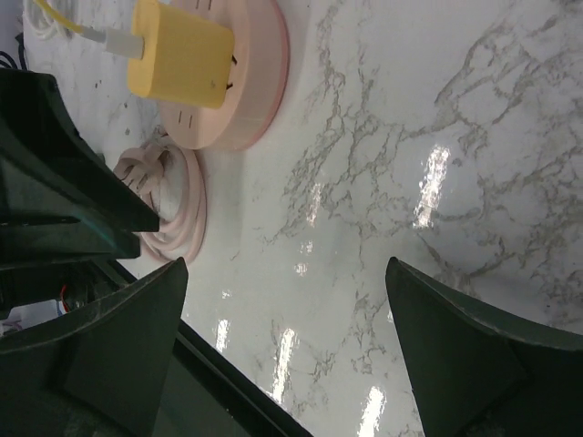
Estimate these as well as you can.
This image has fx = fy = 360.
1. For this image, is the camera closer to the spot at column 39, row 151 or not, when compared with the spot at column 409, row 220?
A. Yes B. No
B
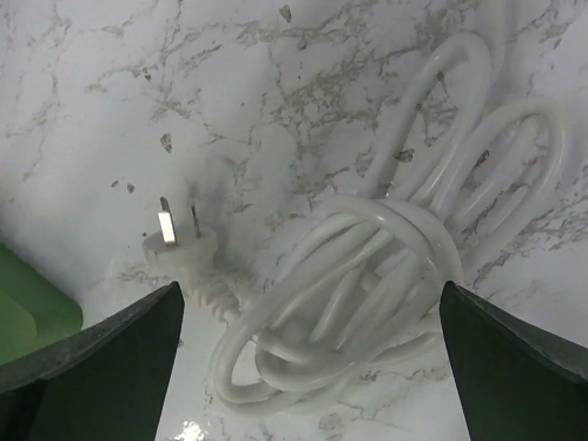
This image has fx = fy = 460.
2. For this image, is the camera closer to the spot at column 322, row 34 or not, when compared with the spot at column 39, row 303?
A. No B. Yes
B
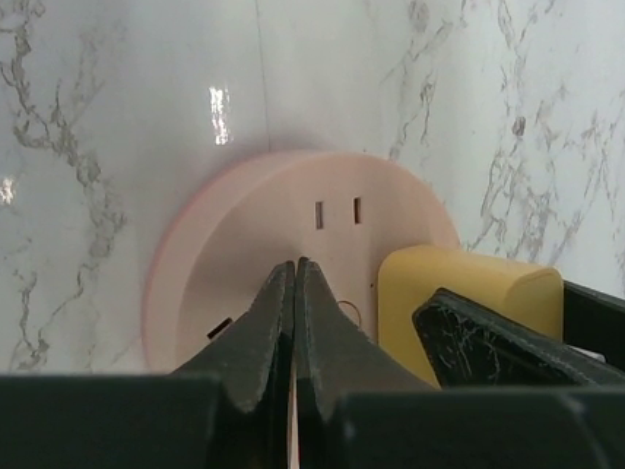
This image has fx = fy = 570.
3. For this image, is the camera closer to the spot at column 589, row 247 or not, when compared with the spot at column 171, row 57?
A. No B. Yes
A
